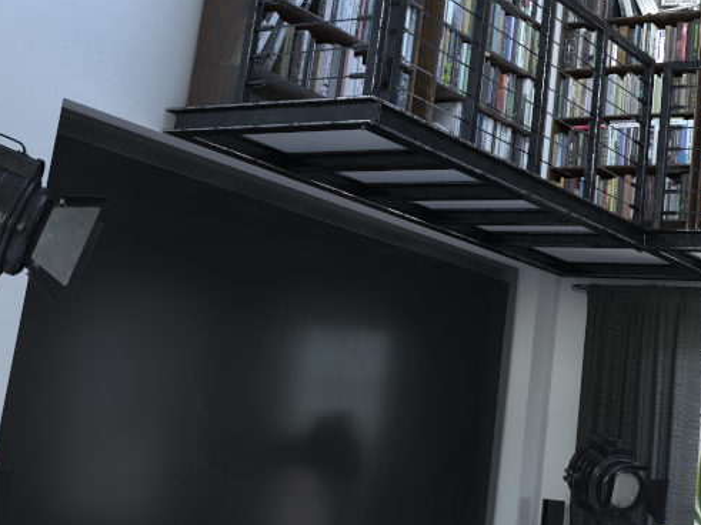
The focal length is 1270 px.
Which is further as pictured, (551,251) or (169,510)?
(551,251)

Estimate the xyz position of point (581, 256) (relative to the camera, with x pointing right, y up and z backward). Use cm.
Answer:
(125, 3, -682)

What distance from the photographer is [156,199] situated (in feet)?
15.9

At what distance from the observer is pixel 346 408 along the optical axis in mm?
5811

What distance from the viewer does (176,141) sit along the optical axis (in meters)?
4.82

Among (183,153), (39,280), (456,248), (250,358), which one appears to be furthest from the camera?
(456,248)

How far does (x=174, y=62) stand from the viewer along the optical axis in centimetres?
473

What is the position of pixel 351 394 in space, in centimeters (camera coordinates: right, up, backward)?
(1, -59, -584)

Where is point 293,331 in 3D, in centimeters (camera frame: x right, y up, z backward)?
(-24, -29, -550)

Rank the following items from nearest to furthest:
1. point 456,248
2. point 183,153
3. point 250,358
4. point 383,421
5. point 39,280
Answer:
1. point 39,280
2. point 183,153
3. point 250,358
4. point 383,421
5. point 456,248

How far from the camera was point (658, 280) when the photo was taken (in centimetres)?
682

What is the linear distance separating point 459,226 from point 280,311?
1203 mm

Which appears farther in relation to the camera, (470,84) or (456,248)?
(456,248)

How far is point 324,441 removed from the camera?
18.7 feet

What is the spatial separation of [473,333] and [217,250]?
198cm

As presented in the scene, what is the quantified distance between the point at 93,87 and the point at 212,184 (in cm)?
79

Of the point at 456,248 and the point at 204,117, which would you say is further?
the point at 456,248

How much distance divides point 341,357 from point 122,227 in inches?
56.7

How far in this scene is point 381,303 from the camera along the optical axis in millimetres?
6007

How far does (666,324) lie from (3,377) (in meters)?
3.69

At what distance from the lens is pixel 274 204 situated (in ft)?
17.7

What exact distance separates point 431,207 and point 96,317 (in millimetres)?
1885

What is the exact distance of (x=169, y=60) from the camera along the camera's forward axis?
4705 millimetres
